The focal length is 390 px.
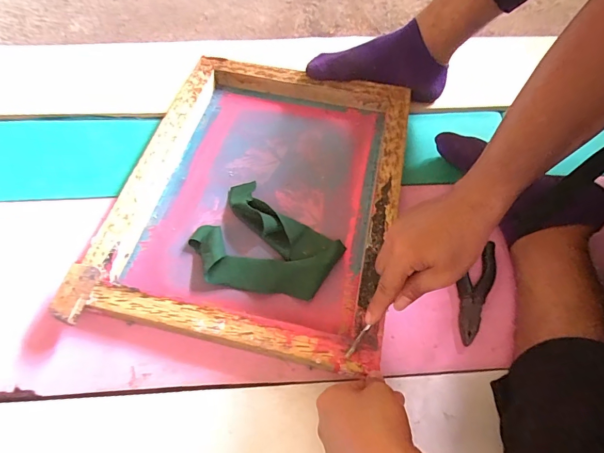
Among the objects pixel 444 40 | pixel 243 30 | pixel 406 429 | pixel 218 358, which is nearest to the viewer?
pixel 406 429

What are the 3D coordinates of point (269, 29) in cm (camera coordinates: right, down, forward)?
(-6.6, -40.4, 79.0)

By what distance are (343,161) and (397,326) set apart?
0.868 ft

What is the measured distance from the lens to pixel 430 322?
0.470 m

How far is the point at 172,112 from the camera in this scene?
600mm

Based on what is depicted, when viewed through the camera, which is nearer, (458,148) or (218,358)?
(218,358)

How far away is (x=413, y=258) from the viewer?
0.376 meters

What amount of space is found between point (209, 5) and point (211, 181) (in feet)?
1.573

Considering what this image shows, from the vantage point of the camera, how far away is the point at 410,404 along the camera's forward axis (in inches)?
16.86

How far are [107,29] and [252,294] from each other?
0.654 metres

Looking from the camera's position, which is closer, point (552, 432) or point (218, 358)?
point (552, 432)

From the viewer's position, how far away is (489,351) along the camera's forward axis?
452mm

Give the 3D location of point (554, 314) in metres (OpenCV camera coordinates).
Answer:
(0.272, 0.095, 0.416)

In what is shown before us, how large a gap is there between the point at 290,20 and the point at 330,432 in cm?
76.9

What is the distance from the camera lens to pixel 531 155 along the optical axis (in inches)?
14.35

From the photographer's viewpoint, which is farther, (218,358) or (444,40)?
(444,40)

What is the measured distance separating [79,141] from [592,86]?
26.78 inches

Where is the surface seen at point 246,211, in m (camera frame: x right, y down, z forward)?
(-0.075, -0.021, 0.521)

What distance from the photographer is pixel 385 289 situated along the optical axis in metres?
0.400

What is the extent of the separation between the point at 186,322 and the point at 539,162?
40.2 centimetres

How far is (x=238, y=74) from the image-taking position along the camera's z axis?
65.3 cm

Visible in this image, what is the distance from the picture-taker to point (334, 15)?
2.629 feet

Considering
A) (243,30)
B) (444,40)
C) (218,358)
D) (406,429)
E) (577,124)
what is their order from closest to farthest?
(406,429)
(577,124)
(218,358)
(444,40)
(243,30)
